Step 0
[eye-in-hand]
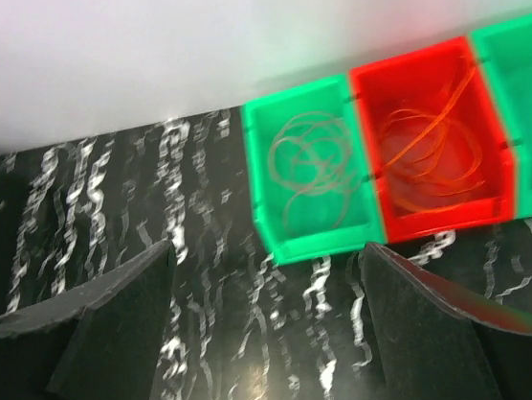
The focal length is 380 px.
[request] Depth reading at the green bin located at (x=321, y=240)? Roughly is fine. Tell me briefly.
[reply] About 39 cm from the camera.
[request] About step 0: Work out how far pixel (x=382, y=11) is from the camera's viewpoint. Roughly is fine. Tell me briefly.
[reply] About 36 cm.
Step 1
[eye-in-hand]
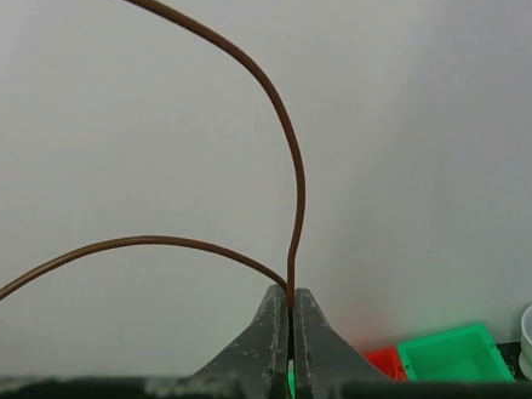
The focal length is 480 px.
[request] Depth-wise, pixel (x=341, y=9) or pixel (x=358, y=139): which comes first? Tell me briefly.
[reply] Should be pixel (x=341, y=9).
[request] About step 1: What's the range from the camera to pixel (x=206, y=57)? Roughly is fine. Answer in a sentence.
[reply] That's 37 cm.
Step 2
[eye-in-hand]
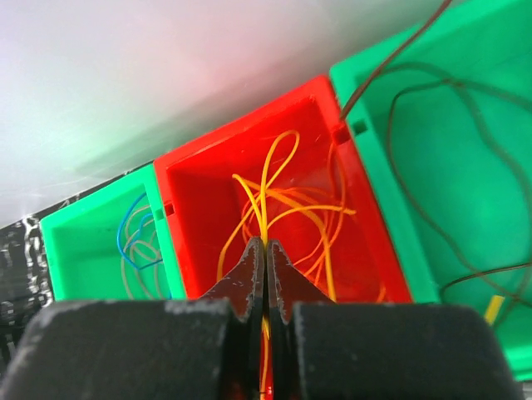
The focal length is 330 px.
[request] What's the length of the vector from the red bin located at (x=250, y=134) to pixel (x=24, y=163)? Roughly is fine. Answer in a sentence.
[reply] My estimate is 19 cm.
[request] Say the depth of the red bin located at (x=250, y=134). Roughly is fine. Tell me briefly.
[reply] Looks like 19 cm.
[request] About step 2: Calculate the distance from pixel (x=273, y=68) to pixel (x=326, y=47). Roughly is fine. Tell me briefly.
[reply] About 3 cm.
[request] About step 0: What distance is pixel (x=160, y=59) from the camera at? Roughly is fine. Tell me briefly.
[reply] 43 cm.
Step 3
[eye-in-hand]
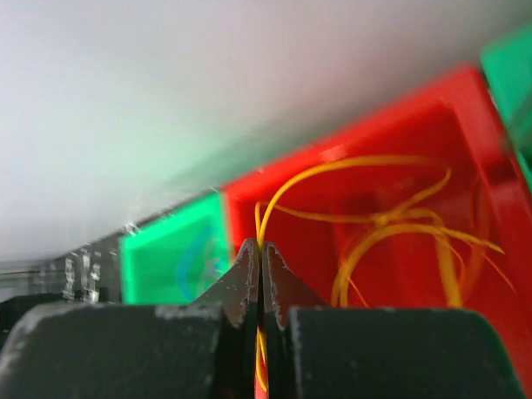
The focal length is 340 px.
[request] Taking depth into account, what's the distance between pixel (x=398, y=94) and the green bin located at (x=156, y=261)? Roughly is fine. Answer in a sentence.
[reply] The distance is about 19 cm.
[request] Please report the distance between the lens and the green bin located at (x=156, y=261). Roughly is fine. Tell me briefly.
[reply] Roughly 25 cm from the viewpoint.
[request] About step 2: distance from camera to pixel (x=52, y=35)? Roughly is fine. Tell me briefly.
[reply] Maybe 14 cm.
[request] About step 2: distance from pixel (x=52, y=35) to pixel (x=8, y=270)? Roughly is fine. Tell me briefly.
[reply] About 38 cm.
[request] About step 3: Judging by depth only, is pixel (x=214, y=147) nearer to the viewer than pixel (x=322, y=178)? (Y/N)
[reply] N
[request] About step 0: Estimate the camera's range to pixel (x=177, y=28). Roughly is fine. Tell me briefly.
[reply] 38 cm or so.
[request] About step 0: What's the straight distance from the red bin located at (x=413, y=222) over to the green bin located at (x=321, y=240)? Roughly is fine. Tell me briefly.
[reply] About 9 cm, straight-line.
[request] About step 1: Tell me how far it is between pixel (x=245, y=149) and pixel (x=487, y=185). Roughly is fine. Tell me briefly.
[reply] roughly 24 cm
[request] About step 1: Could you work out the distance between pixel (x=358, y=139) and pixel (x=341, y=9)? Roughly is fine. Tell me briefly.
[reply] About 11 cm, straight-line.
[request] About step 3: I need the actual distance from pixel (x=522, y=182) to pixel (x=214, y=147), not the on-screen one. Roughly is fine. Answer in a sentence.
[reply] I get 17 cm.
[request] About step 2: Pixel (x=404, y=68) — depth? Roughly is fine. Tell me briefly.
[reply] Approximately 16 cm.
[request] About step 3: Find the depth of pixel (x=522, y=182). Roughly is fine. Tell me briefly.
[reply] Somewhere near 9 cm.
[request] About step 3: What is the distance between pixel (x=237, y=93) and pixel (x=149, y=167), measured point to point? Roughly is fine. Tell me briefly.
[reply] 11 cm
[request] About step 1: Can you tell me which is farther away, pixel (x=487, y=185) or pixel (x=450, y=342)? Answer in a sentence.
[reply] Pixel (x=450, y=342) is the farther one.
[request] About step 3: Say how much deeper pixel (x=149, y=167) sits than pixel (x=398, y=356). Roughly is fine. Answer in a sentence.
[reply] It's 21 cm deeper.
